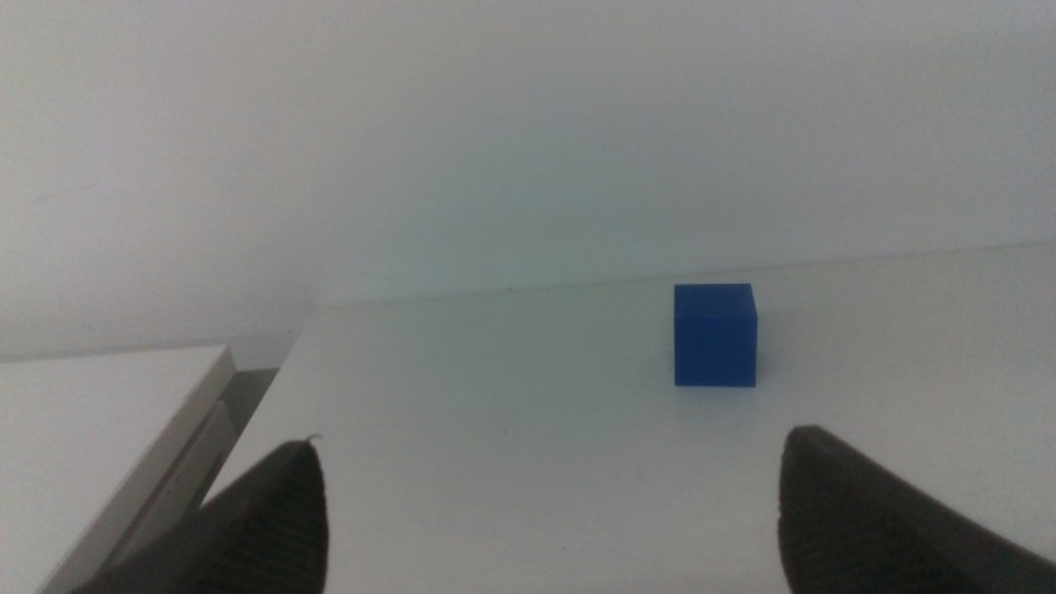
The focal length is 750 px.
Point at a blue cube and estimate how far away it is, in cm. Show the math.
Position in the image: (713, 334)
Endpoints: (715, 284), (715, 386)
Apparent size = 386 - 284 = 102 px
True size ≈ 7.0 cm
Distance from the camera = focal length × true size / apparent size = 750 × 7.0 / 102 = 51.5 cm
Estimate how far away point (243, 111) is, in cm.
60.3
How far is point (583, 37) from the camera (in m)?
0.575
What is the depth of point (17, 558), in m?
0.403
